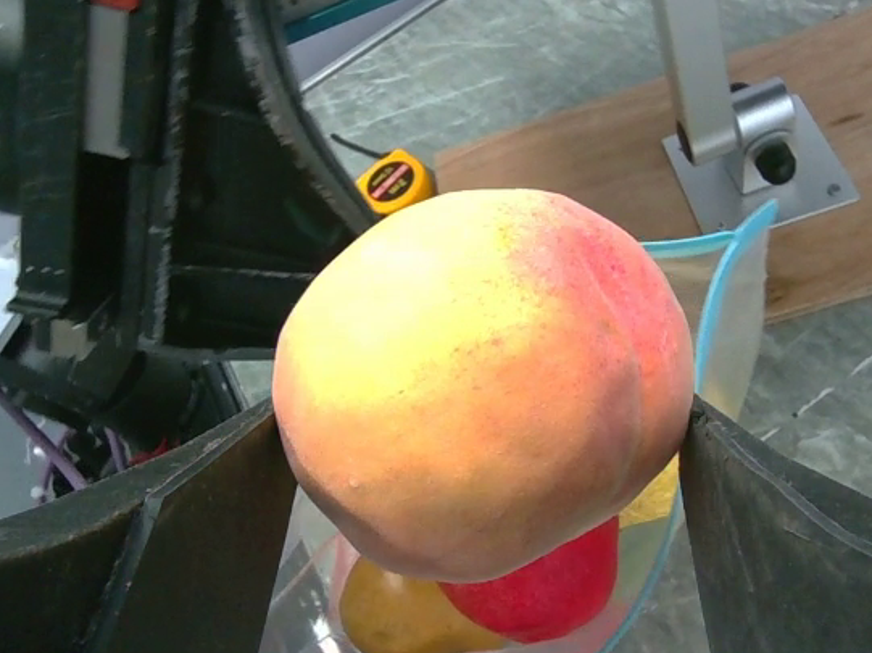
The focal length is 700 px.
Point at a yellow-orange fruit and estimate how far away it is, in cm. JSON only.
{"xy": [481, 386], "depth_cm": 10.4}
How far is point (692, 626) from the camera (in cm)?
36.8
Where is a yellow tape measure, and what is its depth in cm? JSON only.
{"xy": [395, 184], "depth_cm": 54.7}
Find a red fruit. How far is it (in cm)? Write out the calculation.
Location: (534, 603)
Opposite edges: (473, 621), (616, 566)
Apparent size = √((616 − 473)² + (621 − 566)²) = 153 px
Actual size ≈ 5.4 cm
Distance = focal length × actual size ÷ apparent size = 700 × 5.4 ÷ 153 = 24.7 cm
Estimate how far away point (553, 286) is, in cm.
10.9
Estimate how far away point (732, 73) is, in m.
0.523
